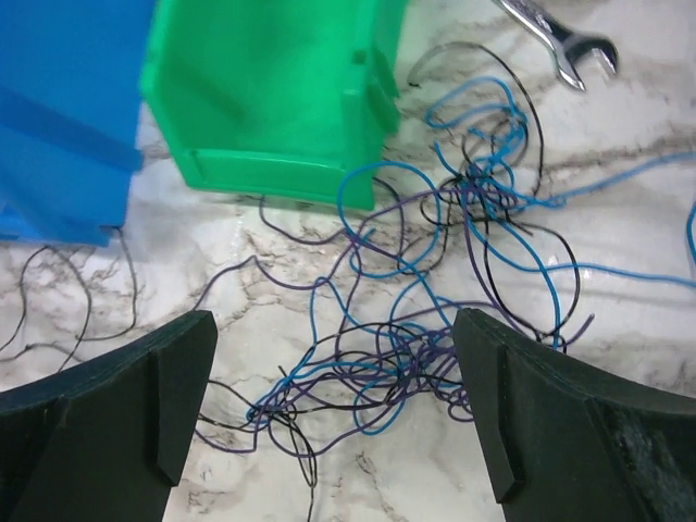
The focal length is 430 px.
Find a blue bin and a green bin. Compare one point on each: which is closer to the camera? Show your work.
Blue bin: pixel (71, 53), depth ≈ 25.6 cm
Green bin: pixel (272, 95), depth ≈ 28.2 cm
Depths: 25.6 < 28.2
Answer: blue bin
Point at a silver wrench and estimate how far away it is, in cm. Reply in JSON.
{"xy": [569, 46], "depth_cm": 23.0}
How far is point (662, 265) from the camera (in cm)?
21.1
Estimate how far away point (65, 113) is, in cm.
25.4
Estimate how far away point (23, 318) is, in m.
0.334
